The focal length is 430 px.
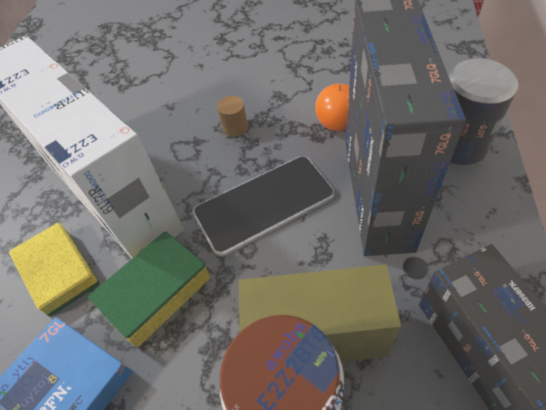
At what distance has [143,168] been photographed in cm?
41.4

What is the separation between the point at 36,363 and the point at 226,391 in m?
0.240

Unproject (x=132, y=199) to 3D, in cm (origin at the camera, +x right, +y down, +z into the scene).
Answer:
(-13.5, -0.5, 42.7)

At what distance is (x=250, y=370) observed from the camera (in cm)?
27.0

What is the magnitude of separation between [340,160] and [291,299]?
0.247 m

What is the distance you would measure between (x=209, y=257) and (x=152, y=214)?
7.9cm

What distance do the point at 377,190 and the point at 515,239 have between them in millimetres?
208

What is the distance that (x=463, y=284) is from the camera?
0.361m

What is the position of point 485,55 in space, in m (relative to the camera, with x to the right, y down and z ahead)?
(0.329, -0.233, 0.651)

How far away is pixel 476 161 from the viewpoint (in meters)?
0.523

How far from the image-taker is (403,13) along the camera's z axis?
38.7 centimetres

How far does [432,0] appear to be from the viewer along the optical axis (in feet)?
2.453

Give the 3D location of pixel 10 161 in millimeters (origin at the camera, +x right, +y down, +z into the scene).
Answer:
(-351, -59, 605)

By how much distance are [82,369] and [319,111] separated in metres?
0.388

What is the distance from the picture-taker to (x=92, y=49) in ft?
2.424

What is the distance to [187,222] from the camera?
520 millimetres

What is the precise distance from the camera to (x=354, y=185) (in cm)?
50.8

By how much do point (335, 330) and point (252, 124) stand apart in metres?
0.347
